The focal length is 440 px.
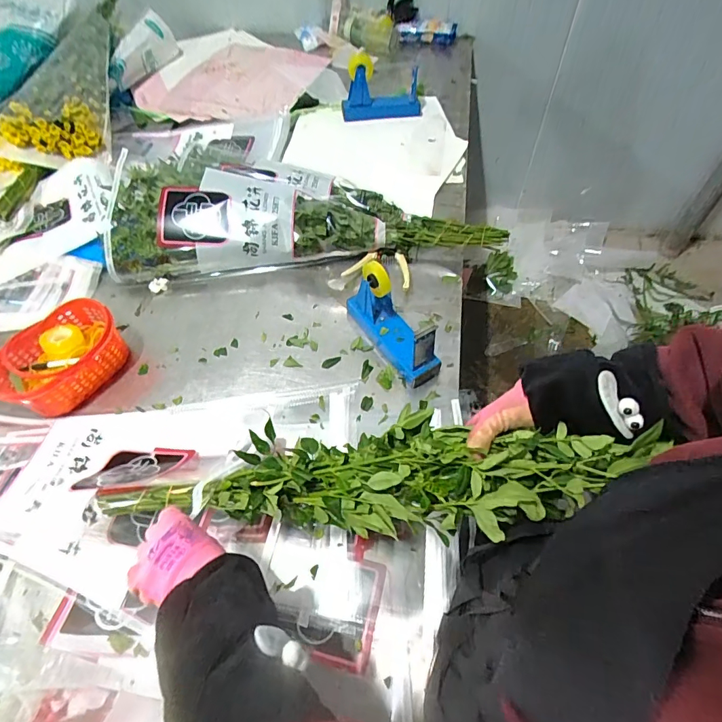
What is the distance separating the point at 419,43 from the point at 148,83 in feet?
2.613

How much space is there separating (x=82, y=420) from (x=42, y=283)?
1.202ft

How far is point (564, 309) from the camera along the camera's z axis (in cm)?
183.5

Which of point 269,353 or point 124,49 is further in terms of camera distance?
point 124,49

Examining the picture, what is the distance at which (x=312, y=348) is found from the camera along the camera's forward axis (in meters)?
0.797

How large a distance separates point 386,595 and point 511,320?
143.5 cm

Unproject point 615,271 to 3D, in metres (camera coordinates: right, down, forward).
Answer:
(1.099, -0.386, 1.910)

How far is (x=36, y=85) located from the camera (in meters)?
1.045

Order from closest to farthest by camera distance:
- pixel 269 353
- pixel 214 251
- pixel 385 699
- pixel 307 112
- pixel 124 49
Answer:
pixel 385 699 → pixel 269 353 → pixel 214 251 → pixel 307 112 → pixel 124 49

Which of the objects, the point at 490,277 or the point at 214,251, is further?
the point at 490,277

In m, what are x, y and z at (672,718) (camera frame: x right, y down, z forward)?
(0.121, 0.139, 0.172)

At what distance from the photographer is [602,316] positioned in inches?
70.45

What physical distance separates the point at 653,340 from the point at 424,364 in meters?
0.570

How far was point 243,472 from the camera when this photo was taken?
57.0 cm

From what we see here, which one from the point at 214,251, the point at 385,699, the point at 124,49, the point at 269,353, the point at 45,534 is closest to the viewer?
the point at 385,699

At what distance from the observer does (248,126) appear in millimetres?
1152

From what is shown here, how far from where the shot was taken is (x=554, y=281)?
1.859m

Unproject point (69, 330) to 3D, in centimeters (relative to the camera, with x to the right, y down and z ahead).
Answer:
(-50.1, -5.2, 76.0)

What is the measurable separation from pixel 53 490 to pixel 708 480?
0.750 metres

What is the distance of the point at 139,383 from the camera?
76.2 cm

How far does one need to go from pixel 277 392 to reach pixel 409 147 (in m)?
0.798

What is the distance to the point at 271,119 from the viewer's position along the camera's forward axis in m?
1.136
